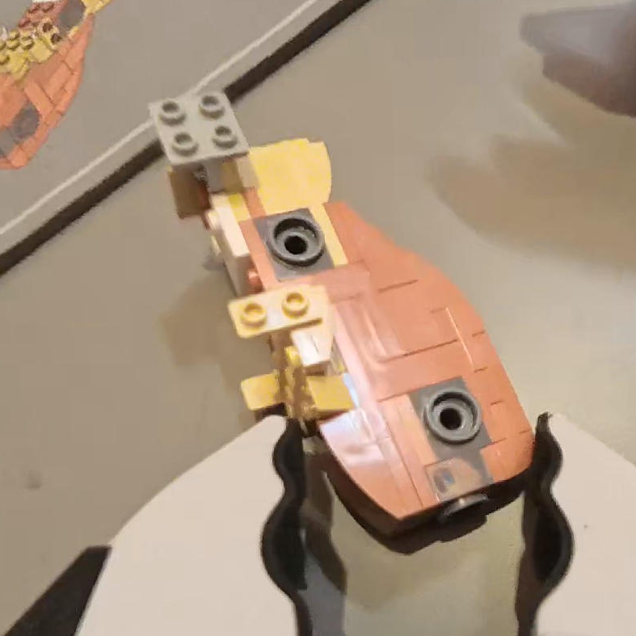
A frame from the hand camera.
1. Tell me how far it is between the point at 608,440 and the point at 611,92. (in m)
0.091 meters
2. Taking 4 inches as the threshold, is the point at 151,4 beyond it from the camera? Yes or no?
Yes
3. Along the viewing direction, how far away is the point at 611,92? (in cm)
17.4 centimeters
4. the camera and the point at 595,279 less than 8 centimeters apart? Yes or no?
No
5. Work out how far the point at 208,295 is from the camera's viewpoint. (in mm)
181 millimeters
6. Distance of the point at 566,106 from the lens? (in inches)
6.9 inches
